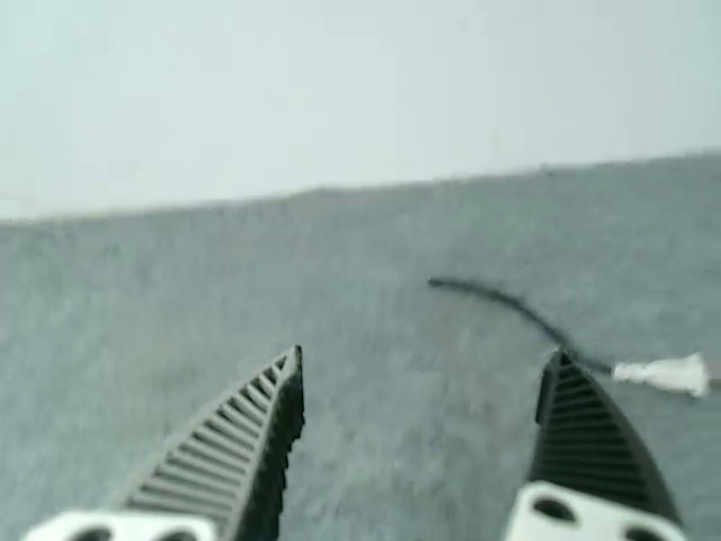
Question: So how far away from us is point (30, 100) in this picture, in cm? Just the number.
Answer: 43.1

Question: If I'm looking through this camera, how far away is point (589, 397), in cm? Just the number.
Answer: 10.1

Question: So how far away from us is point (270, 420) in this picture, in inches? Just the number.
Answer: 3.8

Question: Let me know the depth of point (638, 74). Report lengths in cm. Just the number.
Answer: 37.3

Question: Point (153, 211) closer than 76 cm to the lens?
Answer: yes

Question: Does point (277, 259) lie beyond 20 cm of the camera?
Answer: yes

